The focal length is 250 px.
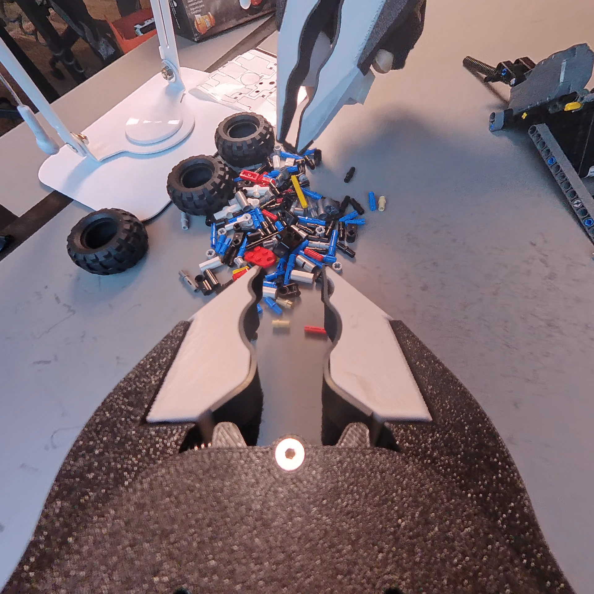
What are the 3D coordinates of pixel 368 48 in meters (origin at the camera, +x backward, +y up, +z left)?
(-0.150, 0.149, -0.043)

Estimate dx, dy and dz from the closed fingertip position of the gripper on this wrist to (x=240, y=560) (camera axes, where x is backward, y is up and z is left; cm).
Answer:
(11.4, -5.6, 0.9)

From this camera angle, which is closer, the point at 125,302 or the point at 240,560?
the point at 240,560

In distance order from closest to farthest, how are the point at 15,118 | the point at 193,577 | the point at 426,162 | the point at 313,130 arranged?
the point at 193,577
the point at 313,130
the point at 426,162
the point at 15,118

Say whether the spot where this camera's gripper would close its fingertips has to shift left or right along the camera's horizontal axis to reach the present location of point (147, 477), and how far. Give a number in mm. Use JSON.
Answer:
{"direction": "left", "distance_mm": 30}

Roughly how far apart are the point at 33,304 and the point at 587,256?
0.415 meters

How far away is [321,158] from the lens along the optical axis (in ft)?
0.785

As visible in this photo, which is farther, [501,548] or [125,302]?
[125,302]

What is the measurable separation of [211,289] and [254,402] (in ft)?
0.414

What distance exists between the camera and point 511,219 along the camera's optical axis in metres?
0.193

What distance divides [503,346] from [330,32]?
9.89 inches

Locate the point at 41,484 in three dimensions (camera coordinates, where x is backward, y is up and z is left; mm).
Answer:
(-146, -110, 149)

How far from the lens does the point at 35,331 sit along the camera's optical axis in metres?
0.188

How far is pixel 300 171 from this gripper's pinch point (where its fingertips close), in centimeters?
12.6

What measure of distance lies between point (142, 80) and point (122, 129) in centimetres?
11.5

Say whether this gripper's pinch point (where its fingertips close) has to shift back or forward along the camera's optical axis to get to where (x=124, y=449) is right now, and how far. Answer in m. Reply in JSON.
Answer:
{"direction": "back", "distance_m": 0.096}

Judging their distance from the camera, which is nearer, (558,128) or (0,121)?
(558,128)

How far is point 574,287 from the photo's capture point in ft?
0.546

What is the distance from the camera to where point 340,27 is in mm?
153

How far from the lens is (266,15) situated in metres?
0.374

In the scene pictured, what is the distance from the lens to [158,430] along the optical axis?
0.198ft

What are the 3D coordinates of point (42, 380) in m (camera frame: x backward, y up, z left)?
(-0.172, -0.057, 0.176)

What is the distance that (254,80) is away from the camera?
0.296 metres

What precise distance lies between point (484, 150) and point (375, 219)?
0.127 m

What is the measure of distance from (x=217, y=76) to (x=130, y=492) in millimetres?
395

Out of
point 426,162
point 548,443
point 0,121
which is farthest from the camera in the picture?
point 0,121

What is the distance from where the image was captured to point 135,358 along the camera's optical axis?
0.174 metres
